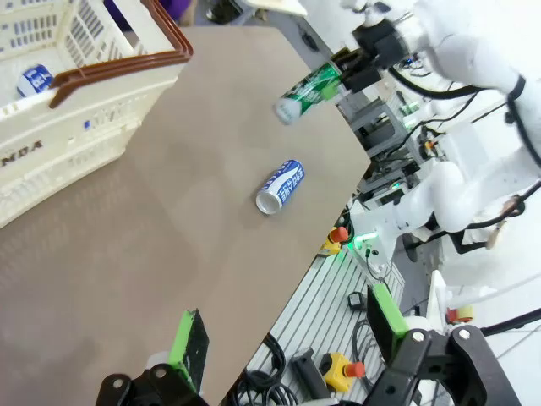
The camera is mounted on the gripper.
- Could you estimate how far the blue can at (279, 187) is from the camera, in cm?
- 53.8 cm
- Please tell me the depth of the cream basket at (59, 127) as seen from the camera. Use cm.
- 20.1 cm
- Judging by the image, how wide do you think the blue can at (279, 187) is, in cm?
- 5.0 cm
